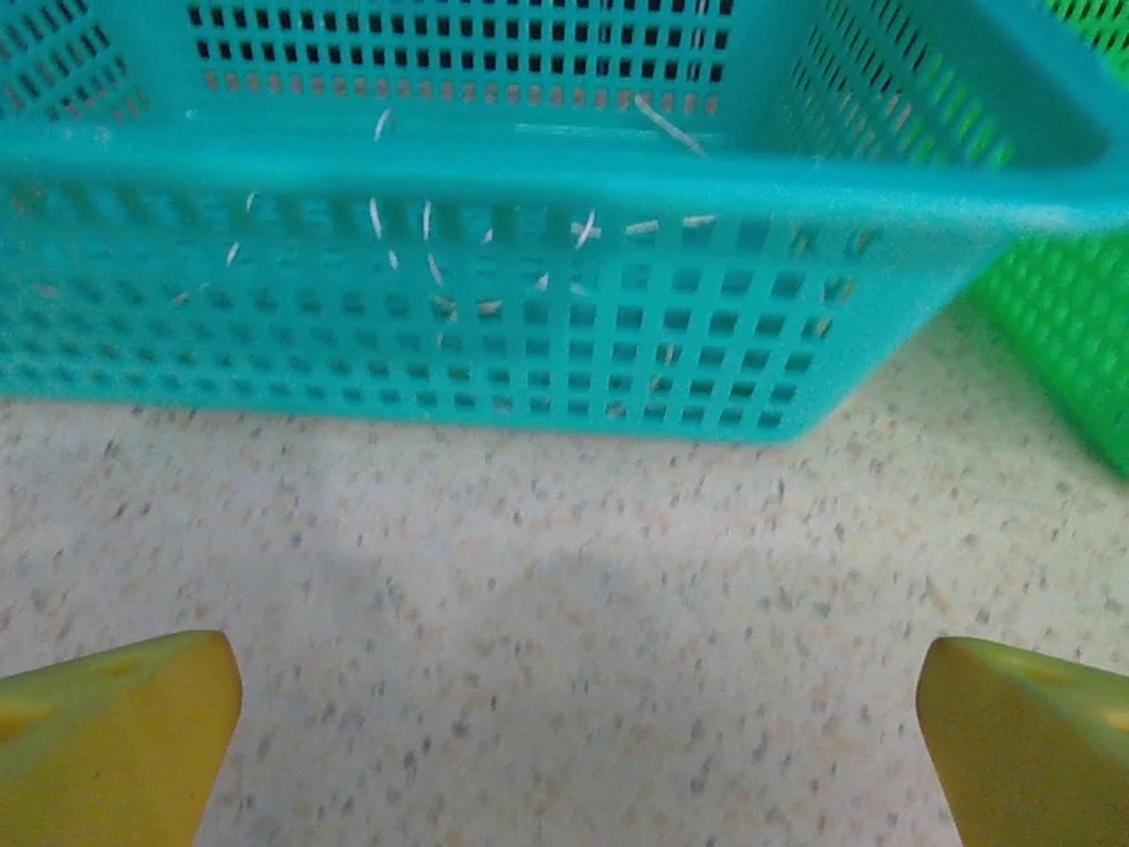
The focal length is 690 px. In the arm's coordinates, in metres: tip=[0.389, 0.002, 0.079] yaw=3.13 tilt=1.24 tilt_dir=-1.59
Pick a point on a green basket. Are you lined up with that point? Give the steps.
Green basket: at (1055, 292)
Going straight down, the gripper lands at: (561, 813)
Error right in the image ≈ 0.150 m
Error up in the image ≈ 0.140 m
Image right, in the arm's axes = (cos(yaw), sin(yaw)) = (cos(3.13), sin(3.13)) = (-1.000, 0.012)
Image up, in the arm's axes = (-sin(yaw), cos(yaw)) = (-0.012, -1.000)
Move = error right × image right + error up × image up = 0.150 × (-1.000, 0.012) + 0.140 × (-0.012, -1.000) = (-0.152, -0.138) m
Goal = tip + move = (0.389, 0.002) + (-0.152, -0.138) = (0.237, -0.136) m
Length of the move = √((-0.152)² + (-0.138)²) = 0.205 m
Lined up (within 0.02 m)? 0.205 ≥ 0.02, so no
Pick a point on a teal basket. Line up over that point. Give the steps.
Teal basket: at (602, 216)
Going straight down, the gripper lands at: (561, 813)
Error right in the image ≈ 0.003 m
Error up in the image ≈ 0.073 m
Image right, in the arm's axes = (cos(yaw), sin(yaw)) = (cos(3.13), sin(3.13)) = (-1.000, 0.012)
Image up, in the arm's axes = (-sin(yaw), cos(yaw)) = (-0.012, -1.000)
Move = error right × image right + error up × image up = 0.003 × (-1.000, 0.012) + 0.073 × (-0.012, -1.000) = (-0.004, -0.073) m
Goal = tip + move = (0.389, 0.002) + (-0.004, -0.073) = (0.385, -0.071) m
Length of the move = √((-0.004)² + (-0.073)²) = 0.073 m
Lined up to begin with (within 0.02 m)? 0.073 ≥ 0.02, so no
